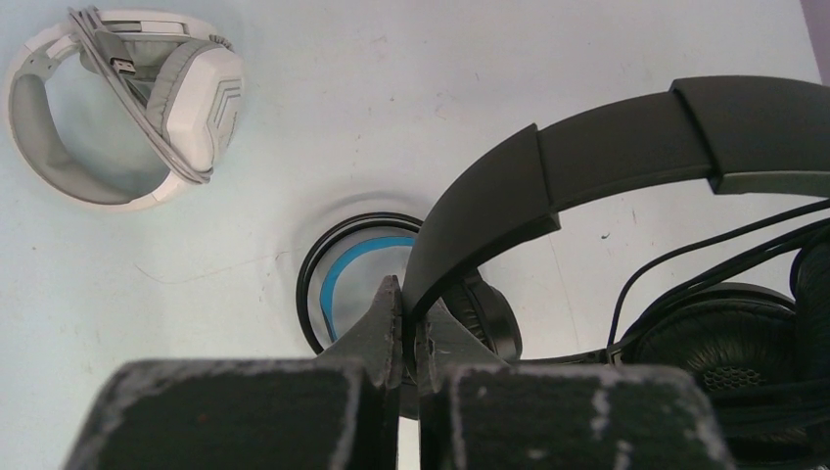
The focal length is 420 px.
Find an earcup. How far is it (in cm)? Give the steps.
Position in the image: (177, 64)
Edge pixels: (152, 126), (200, 40)
Size in the image = √((200 - 152)² + (126 - 40)²) = 98 px
Actual size ≈ 8.5 cm
Distance from the camera = focal length × actual size / size in the image = 420 × 8.5 / 98 = 36.4 cm
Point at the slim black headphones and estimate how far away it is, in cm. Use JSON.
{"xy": [733, 131], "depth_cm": 7.1}
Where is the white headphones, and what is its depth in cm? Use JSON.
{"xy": [145, 48], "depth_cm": 35.1}
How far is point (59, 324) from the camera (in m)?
0.406
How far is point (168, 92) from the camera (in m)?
0.345
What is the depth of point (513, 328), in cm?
38.2
